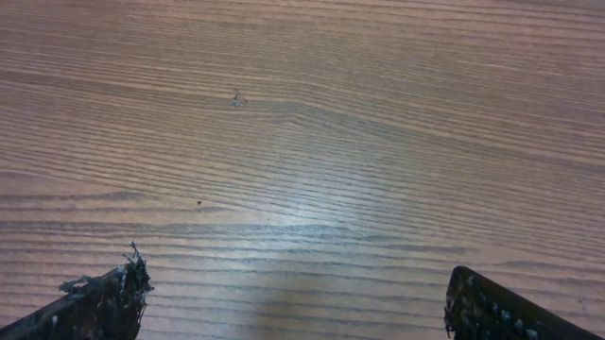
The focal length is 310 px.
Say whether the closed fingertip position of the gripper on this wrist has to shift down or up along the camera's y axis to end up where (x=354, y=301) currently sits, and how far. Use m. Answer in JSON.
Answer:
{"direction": "down", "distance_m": 0.062}

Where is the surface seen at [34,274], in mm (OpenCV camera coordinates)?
(-199, 80, 228)

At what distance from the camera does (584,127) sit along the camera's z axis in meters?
0.266

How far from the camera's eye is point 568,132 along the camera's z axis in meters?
0.264

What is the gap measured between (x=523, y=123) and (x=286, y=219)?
8.77 inches

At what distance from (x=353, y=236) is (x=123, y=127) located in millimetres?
216

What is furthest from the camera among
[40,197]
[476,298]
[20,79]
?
[20,79]

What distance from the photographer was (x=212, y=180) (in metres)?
0.250

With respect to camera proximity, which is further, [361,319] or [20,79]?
[20,79]

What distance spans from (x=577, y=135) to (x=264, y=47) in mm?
289

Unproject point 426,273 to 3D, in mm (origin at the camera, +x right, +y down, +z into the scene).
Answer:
(95, 79, 229)

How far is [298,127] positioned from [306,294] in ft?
0.441

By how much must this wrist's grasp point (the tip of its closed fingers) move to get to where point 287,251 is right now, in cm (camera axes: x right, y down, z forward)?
(-0.9, 2.9, 13.9)

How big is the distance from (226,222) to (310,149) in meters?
0.090

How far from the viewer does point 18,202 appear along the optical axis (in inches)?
9.63

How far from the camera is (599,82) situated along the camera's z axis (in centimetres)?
27.9

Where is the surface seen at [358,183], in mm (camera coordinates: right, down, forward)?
(48, 12, 250)

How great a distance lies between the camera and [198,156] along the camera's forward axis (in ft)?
0.843

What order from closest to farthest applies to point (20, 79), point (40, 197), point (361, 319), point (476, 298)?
1. point (476, 298)
2. point (361, 319)
3. point (40, 197)
4. point (20, 79)

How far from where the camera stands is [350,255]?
23.3 cm

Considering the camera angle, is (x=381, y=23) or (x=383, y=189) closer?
(x=383, y=189)

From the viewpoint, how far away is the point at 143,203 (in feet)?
0.802

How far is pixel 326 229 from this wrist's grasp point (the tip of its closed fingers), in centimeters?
14.6

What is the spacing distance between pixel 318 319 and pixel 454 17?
1.004ft

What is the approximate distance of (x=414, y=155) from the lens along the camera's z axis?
0.844 feet

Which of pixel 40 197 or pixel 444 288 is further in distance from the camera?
pixel 40 197

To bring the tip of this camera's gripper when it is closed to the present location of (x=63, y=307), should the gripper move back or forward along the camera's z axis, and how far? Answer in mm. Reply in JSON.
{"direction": "back", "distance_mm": 31}
